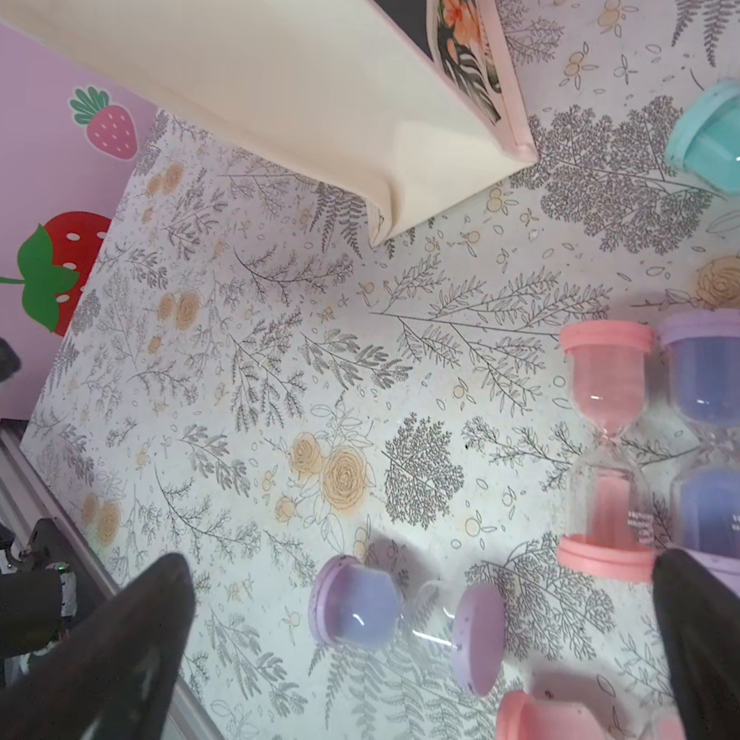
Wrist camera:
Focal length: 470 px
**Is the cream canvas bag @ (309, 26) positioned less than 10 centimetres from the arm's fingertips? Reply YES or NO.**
NO

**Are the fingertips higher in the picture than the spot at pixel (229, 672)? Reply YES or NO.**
YES.

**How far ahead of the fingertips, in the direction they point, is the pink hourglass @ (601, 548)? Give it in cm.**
About 7.2 centimetres.

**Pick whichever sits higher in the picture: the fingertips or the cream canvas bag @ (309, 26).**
The cream canvas bag @ (309, 26) is higher in the picture.

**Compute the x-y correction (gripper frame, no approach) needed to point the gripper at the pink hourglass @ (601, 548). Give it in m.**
You'd move 0.075 metres to the right and 0.080 metres down.

